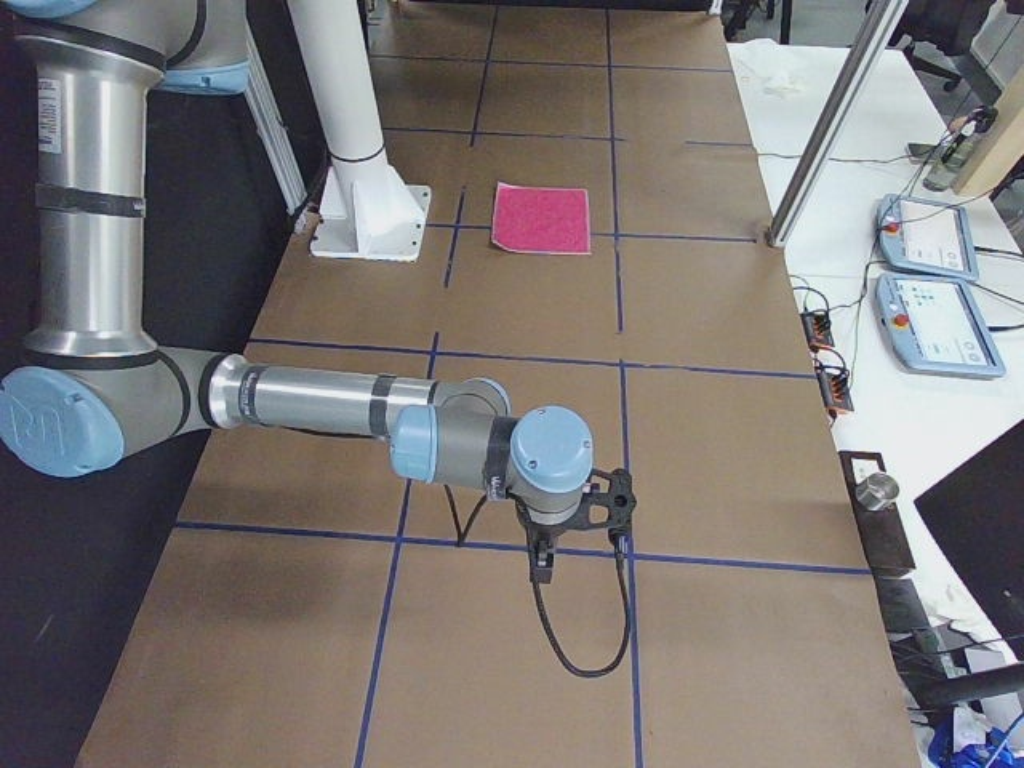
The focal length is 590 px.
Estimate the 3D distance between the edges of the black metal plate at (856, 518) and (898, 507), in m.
0.10
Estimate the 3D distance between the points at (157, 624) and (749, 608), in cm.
95.2
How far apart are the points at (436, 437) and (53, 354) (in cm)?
37.2
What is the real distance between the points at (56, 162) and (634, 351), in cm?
99.5
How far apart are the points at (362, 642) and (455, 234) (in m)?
0.94
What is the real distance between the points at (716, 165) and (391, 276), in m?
0.94
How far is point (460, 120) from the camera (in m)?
1.75
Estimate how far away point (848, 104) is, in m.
1.12
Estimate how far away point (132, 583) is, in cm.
108.5
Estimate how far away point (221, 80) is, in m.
0.66
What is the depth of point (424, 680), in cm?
89.8
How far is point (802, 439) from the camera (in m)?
1.14
